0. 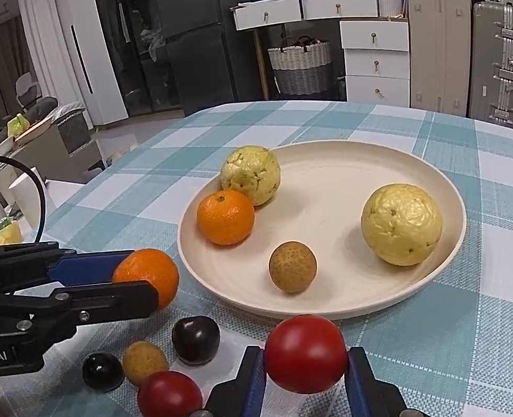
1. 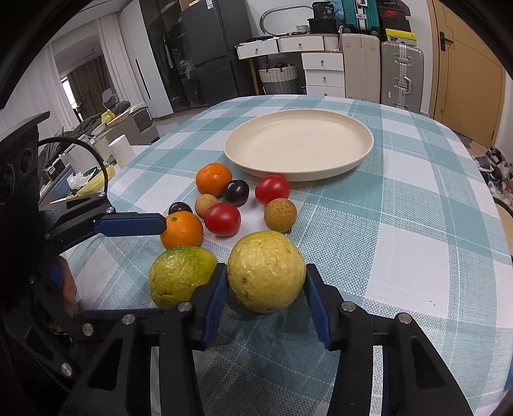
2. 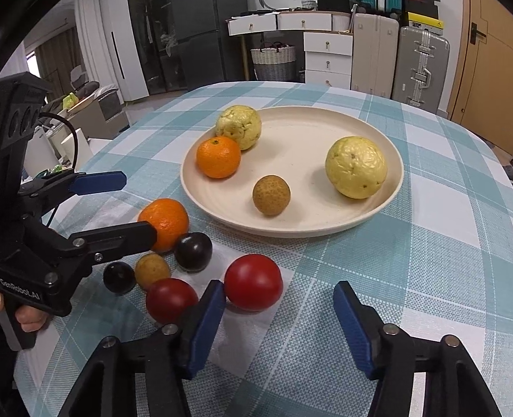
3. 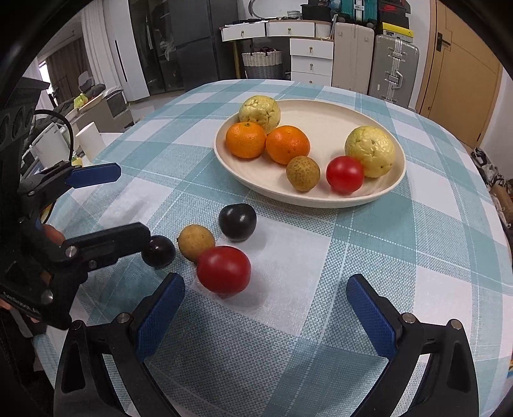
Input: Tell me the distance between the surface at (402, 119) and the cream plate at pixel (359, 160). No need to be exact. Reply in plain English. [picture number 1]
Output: Roughly 30 centimetres in a straight line.
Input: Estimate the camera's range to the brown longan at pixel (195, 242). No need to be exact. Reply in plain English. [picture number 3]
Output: Its depth is about 12 centimetres.
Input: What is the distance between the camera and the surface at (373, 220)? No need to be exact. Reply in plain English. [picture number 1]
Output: 16 centimetres.
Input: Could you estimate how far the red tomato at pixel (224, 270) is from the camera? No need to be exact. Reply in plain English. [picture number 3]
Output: Maybe 11 centimetres.
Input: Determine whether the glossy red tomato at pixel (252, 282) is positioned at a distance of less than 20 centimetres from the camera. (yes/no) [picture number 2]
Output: Yes.
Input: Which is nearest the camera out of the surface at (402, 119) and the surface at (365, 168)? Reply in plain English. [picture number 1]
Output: The surface at (365, 168), I think.
